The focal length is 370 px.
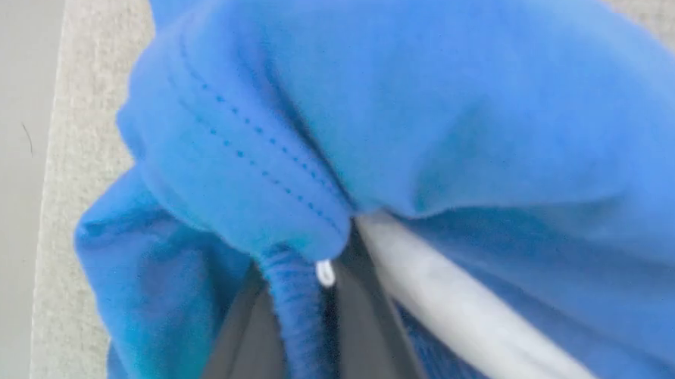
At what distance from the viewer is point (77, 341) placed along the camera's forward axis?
143 millimetres

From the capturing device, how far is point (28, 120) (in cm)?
53.3

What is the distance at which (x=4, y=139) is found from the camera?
0.53 m

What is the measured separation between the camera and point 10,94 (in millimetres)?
530

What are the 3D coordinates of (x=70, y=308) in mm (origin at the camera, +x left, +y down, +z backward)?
(112, 50, -143)

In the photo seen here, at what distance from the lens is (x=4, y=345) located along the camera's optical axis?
1.771ft

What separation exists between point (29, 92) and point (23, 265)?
28.5 centimetres

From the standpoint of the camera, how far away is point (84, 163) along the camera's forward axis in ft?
0.46

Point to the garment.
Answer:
[457, 106]

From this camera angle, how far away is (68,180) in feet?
0.46

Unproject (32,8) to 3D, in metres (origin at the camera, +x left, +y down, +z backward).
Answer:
(0.500, -0.298, -0.529)

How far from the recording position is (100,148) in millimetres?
139
